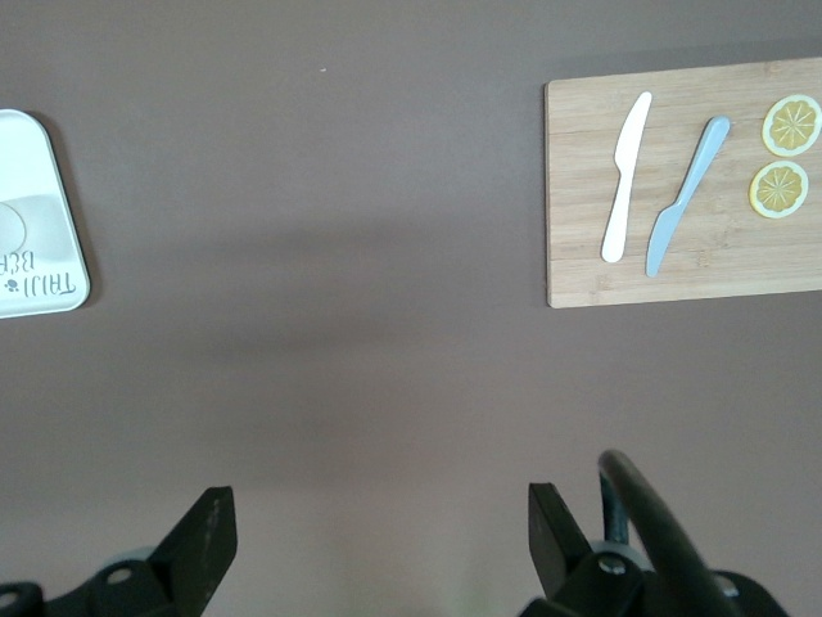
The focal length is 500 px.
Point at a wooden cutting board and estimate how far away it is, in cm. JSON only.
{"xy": [680, 181], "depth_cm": 51.7}
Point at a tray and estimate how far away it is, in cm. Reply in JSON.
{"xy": [37, 167], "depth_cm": 54.0}
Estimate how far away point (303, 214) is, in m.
0.550
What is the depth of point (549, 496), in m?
0.135
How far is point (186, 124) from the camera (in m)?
0.529
